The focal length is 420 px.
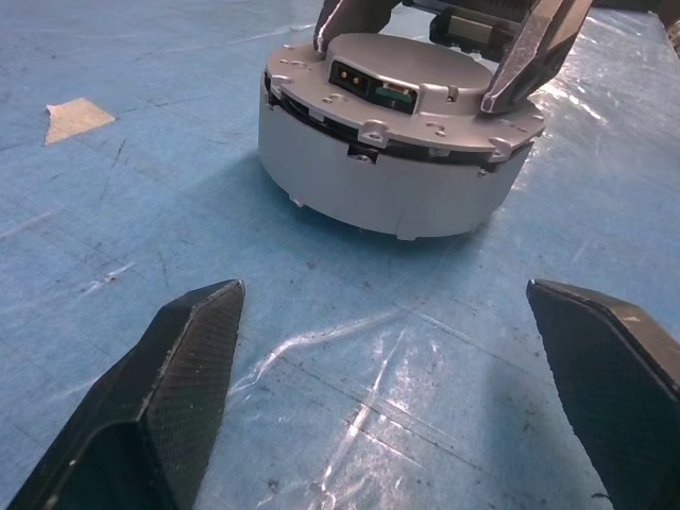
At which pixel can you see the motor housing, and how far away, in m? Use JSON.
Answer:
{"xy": [394, 181], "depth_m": 0.113}

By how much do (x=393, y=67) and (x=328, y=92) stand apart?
21 millimetres

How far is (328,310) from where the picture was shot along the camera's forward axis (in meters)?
0.113

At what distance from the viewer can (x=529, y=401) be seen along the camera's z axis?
103 millimetres

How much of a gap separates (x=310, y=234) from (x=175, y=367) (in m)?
0.075

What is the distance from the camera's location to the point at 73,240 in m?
0.116

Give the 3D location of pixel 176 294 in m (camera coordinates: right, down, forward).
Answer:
(-0.042, 0.009, 0.108)

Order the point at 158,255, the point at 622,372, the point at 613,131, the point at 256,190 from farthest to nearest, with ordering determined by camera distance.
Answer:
the point at 613,131, the point at 256,190, the point at 158,255, the point at 622,372

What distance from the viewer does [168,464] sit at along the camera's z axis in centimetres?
6.2

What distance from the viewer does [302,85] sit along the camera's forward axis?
117mm

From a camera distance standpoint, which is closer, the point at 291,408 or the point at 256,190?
the point at 291,408

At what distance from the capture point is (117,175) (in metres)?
0.140

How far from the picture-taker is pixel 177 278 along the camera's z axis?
0.367 ft

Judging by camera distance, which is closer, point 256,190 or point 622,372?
point 622,372

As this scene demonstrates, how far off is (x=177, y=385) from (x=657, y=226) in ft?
0.676

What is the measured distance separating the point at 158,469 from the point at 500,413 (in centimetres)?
7.5

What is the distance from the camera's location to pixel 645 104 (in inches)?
12.54

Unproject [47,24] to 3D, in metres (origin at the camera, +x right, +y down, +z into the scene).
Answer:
(-0.160, -0.129, 0.226)
